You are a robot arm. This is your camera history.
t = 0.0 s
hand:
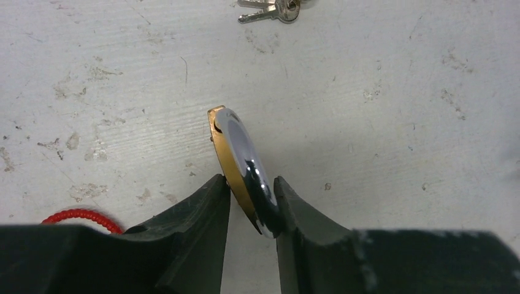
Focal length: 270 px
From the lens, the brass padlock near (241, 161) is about 12 cm away.
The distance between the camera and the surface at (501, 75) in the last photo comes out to 21 cm.
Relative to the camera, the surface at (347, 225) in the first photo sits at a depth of 19 cm.
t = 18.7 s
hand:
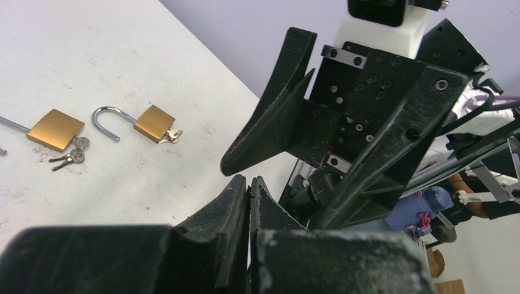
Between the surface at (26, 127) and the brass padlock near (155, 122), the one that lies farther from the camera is the brass padlock near (155, 122).
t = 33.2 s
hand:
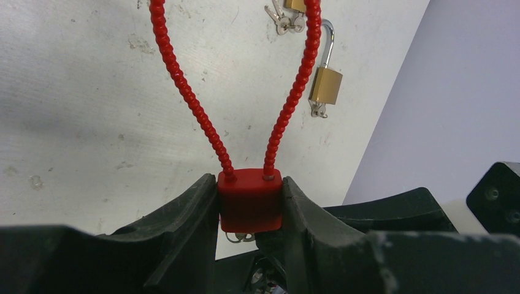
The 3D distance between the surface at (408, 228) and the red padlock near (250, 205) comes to 12 cm.
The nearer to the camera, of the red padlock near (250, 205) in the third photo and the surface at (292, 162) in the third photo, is the red padlock near (250, 205) in the third photo.
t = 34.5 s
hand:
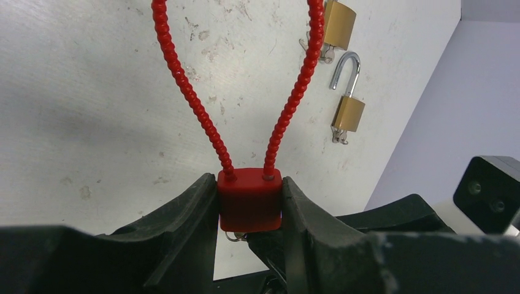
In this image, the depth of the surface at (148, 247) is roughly 5 cm.
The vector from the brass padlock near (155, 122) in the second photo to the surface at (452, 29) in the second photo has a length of 44 cm.
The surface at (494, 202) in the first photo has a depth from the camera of 21 cm.
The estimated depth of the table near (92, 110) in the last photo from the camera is 18 cm.
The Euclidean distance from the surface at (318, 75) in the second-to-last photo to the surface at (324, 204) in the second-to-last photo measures 34 cm.
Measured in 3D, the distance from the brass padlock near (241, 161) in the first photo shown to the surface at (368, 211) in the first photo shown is 12 cm.
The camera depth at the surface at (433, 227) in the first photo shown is 20 cm.
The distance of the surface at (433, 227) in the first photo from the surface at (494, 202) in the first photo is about 6 cm.
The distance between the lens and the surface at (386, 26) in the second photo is 18 cm.
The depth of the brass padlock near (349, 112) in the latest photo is 42 cm.
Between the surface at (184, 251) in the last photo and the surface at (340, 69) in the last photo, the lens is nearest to the surface at (184, 251) in the last photo.
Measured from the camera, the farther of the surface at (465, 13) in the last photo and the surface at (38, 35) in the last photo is the surface at (465, 13) in the last photo.
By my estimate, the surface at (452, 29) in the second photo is 21 cm from the camera.
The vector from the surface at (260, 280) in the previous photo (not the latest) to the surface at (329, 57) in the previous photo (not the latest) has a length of 40 cm.
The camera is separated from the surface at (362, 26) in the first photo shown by 20 cm.
